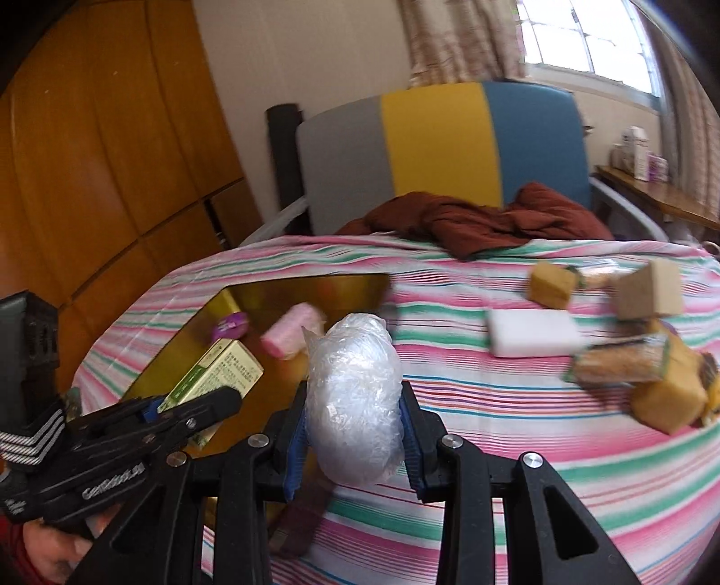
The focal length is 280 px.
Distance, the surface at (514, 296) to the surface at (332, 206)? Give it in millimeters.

891

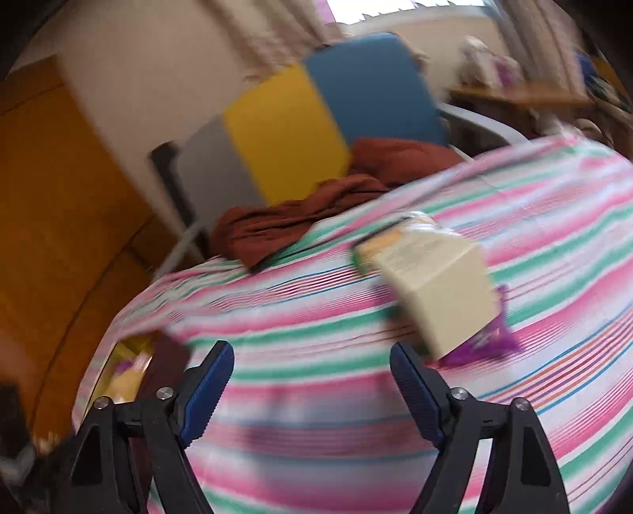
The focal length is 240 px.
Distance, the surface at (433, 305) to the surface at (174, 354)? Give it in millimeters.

303

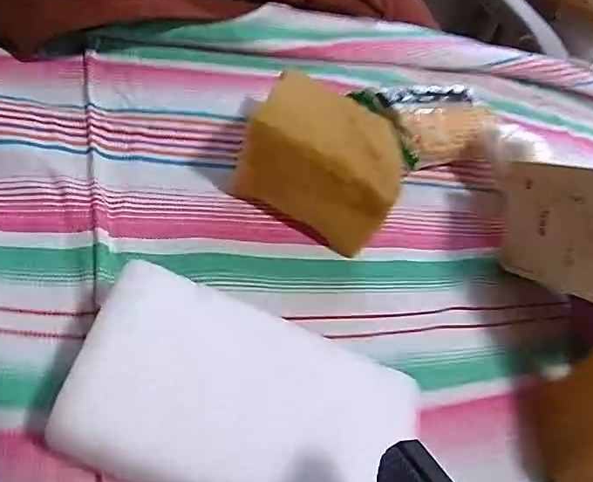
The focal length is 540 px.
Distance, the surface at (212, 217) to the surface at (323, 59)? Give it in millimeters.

148

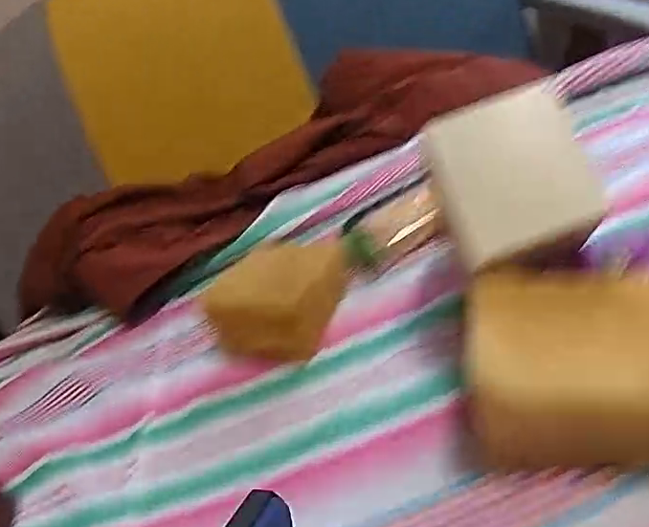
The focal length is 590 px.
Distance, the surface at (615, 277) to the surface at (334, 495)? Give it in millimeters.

127

